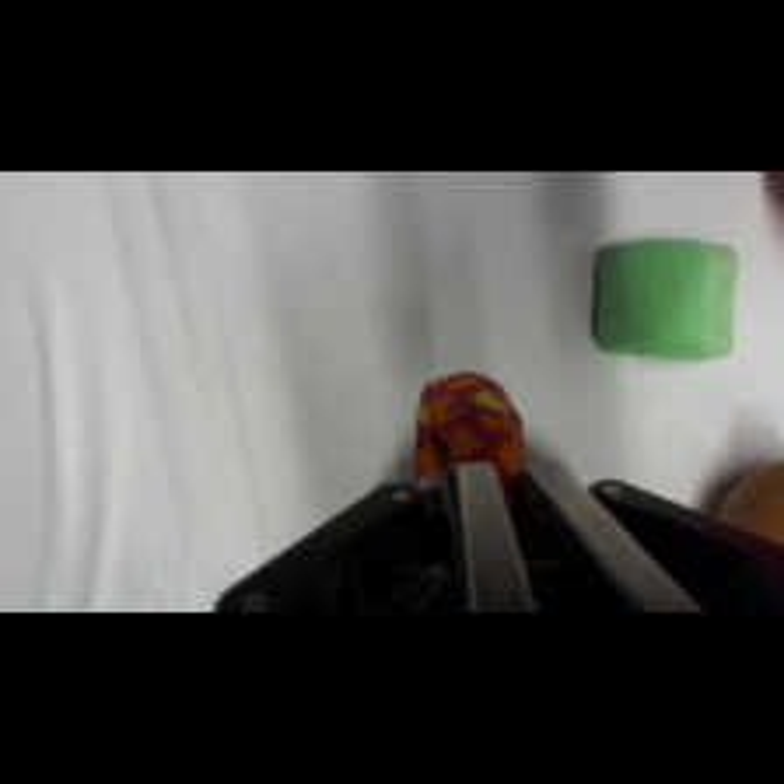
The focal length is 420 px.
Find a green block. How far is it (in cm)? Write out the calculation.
Location: (663, 299)
Edges: (593, 299), (736, 299)
Size in pixels = 736 - 593 = 143 px
True size: about 9.9 cm
Depth = focal length * true size / size in pixels = 420 * 9.9 / 143 = 29.1 cm
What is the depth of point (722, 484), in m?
0.346
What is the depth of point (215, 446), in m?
0.342
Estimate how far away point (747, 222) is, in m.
0.321
